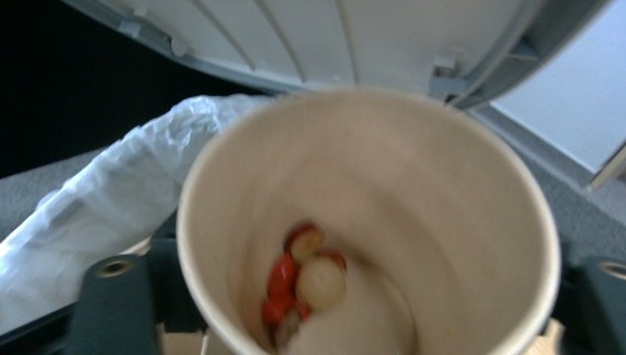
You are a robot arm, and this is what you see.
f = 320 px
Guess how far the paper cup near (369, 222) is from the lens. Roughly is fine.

147 mm

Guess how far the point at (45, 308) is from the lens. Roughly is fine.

152 mm

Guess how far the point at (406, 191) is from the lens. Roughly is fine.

118 mm

